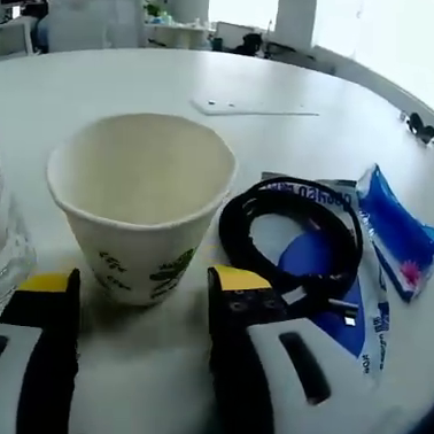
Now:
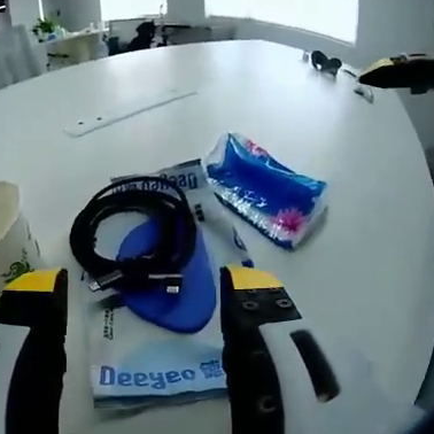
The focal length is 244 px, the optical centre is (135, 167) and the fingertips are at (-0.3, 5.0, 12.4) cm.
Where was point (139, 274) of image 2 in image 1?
[319, 297]
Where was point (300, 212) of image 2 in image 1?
[417, 266]
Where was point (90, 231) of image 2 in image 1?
[245, 226]
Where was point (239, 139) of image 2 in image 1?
[383, 174]
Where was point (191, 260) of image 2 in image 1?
[349, 290]
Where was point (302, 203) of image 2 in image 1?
[424, 257]
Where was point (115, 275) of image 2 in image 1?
[300, 292]
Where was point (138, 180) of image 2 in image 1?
[300, 183]
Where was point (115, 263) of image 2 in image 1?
[291, 276]
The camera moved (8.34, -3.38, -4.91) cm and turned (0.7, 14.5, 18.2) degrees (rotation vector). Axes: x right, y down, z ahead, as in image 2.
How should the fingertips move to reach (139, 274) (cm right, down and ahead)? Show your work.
Match in image 1: (319, 297)
Lens distortion: too large to triangulate
Depth by eye ≈ 15.3 cm
Right of the camera ≈ 0.2 cm
Down from the camera ≈ 7.2 cm
From the fingertips = (right, down, depth) − fingertips = (0.2, 7.2, 15.3) − (-0.3, 5.0, 12.4) = (0.5, 2.2, 2.9) cm
If I closed now, would that point be between the fingertips? no
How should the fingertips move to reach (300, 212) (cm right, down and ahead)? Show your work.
Match in image 1: (417, 266)
Lens distortion: too large to triangulate
Depth by eye ≈ 19.2 cm
Right of the camera ≈ 15.7 cm
Down from the camera ≈ 4.3 cm
From the fingertips = (right, down, depth) − fingertips = (15.7, 4.3, 19.2) − (-0.3, 5.0, 12.4) = (16.0, -0.7, 6.8) cm
If I closed now, would that point be between the fingertips? no
